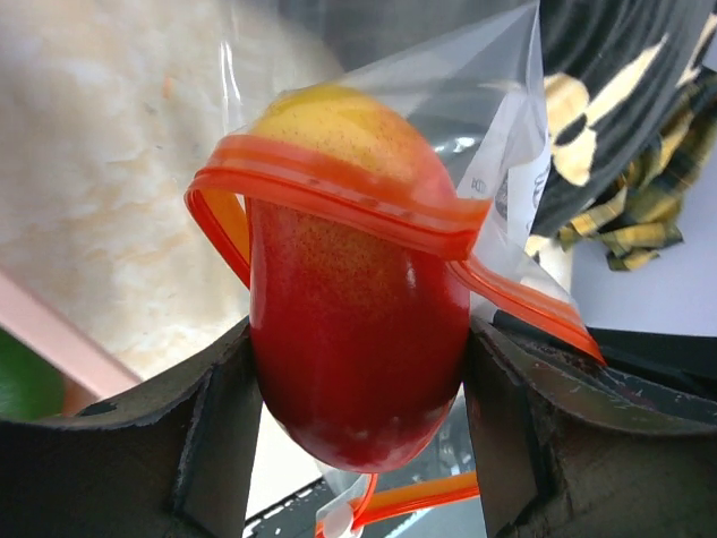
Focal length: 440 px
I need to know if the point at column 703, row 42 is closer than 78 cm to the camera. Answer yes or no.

Yes

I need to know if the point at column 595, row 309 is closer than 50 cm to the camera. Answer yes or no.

No

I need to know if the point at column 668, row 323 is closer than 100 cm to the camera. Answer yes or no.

Yes

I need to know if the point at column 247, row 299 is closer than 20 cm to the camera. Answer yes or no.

No

